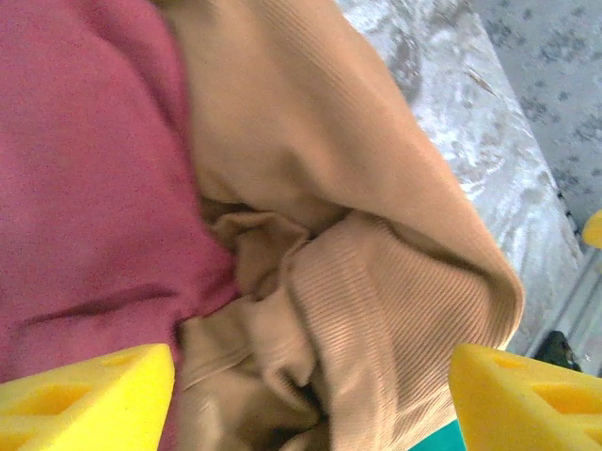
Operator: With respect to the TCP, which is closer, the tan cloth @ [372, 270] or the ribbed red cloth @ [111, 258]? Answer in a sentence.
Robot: It's the tan cloth.
